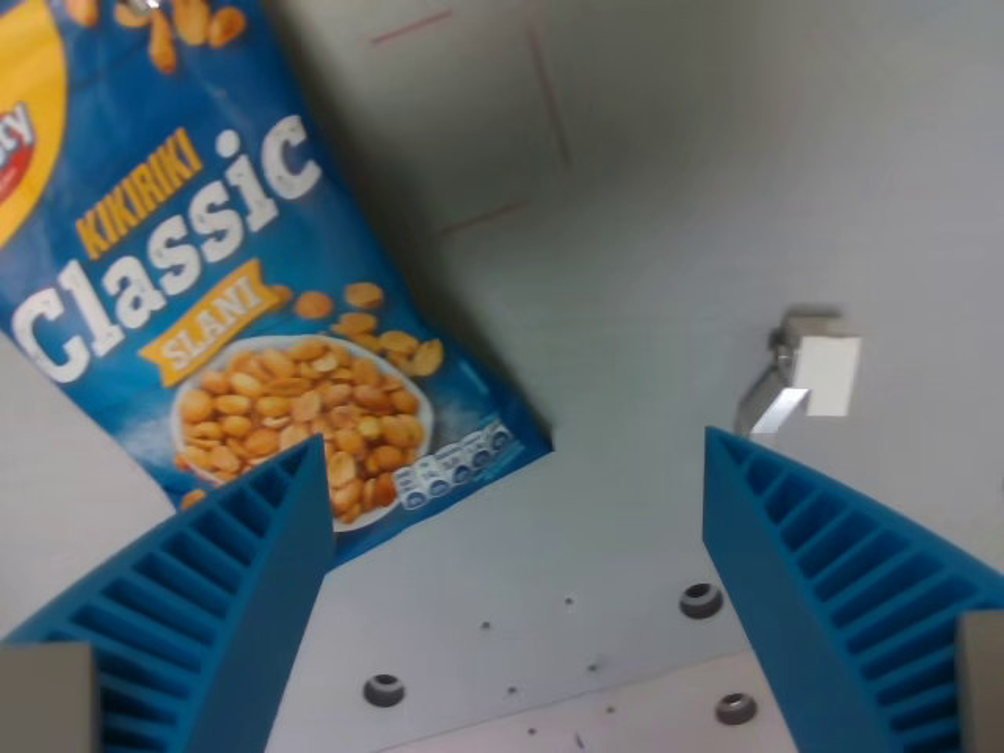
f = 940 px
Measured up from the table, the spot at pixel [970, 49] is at 0 mm.
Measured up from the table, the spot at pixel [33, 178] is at 31 mm.
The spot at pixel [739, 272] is 0 mm above the table.
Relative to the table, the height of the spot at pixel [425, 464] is 28 mm.
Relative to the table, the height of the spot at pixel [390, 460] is 26 mm.
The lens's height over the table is 327 mm.
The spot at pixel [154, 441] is 28 mm above the table.
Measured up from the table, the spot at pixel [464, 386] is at 29 mm.
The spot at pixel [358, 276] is 43 mm above the table.
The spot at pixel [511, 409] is 17 mm above the table.
